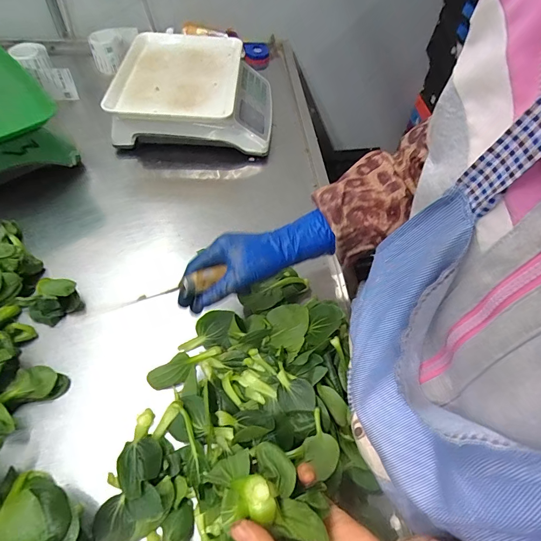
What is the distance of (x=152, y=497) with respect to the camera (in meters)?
0.346

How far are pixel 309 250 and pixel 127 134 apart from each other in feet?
1.407

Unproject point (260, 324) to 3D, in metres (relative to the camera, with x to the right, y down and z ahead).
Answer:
(-0.012, 0.065, 0.447)

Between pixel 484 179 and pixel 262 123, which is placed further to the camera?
pixel 262 123

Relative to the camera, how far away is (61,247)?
54.2cm

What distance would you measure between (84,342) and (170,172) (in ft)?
1.206

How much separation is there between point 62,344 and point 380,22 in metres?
1.102

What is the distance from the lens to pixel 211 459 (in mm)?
366

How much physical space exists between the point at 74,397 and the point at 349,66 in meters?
1.044

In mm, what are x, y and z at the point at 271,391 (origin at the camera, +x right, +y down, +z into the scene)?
(1, 124, 375)

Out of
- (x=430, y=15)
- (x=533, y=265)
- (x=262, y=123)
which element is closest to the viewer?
(x=533, y=265)

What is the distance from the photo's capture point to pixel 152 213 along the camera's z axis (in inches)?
23.05

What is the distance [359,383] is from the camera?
279 mm

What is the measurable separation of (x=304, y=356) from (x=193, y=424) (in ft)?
0.446

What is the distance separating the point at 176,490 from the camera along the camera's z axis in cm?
35.8

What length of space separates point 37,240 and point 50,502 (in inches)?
15.07

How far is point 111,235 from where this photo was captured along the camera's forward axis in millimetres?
549

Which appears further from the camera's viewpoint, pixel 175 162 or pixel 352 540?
pixel 175 162

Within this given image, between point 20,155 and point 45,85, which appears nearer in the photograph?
point 20,155

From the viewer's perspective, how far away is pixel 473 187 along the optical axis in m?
0.201

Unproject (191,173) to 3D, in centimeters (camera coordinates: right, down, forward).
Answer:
(-15.0, -18.4, 69.7)

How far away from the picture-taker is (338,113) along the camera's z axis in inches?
42.12

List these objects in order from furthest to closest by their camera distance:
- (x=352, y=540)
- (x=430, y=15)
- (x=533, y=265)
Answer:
(x=430, y=15) → (x=352, y=540) → (x=533, y=265)
